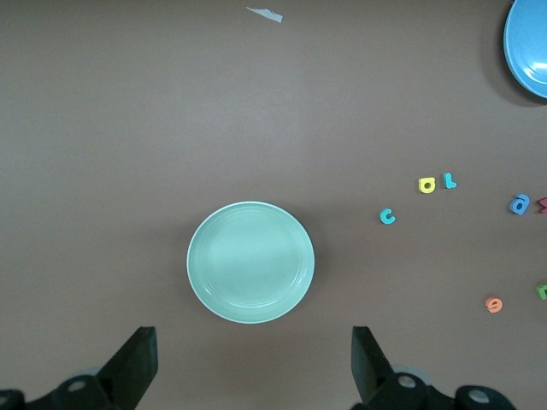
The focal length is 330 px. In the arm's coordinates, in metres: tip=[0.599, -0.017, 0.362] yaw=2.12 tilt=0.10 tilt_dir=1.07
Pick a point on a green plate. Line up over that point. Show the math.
Green plate: at (249, 260)
Going straight down, the gripper lands at: (258, 209)
Gap right in the picture ≈ -0.016 m
Gap up in the picture ≈ -0.085 m
Picture right, in the arm's axes = (cos(yaw), sin(yaw)) = (cos(2.12), sin(2.12)) = (-0.522, 0.853)
Picture up, in the arm's axes = (-sin(yaw), cos(yaw)) = (-0.853, -0.522)
Move = gap right · picture right + gap up · picture up = -0.016 · (-0.522, 0.853) + (-0.085) · (-0.853, -0.522) = (0.081, 0.031) m
Target = tip + move = (0.599, -0.017) + (0.081, 0.031) = (0.680, 0.014) m
Distance to move = √(0.081² + 0.031²) = 0.087 m
Lined up before moving (within 0.02 m)? 0.087 ≥ 0.02, so no
